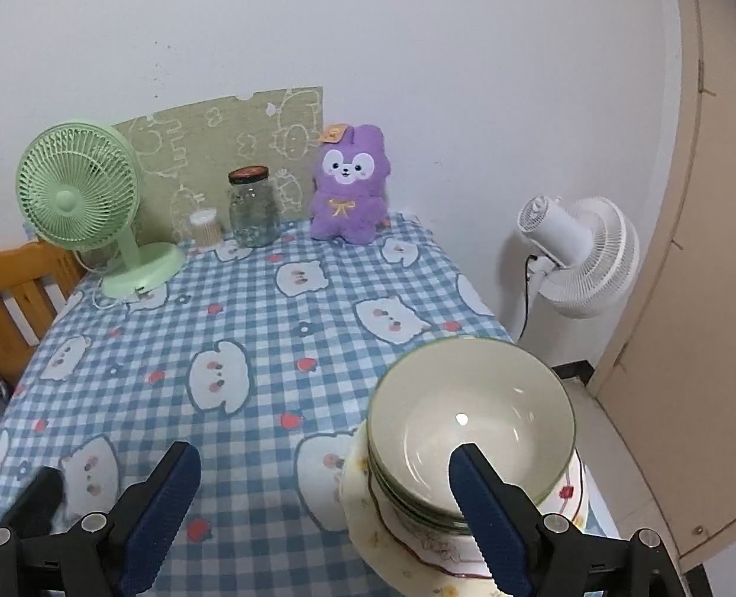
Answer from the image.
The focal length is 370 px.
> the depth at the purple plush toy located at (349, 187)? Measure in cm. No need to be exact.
60 centimetres
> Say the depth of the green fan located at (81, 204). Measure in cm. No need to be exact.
38 centimetres
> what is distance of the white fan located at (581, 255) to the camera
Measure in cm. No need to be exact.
67 centimetres
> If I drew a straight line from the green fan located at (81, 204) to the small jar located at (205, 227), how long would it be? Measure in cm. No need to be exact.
25 centimetres
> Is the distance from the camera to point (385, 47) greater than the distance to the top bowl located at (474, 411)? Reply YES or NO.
YES
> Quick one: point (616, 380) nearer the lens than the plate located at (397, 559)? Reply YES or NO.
NO
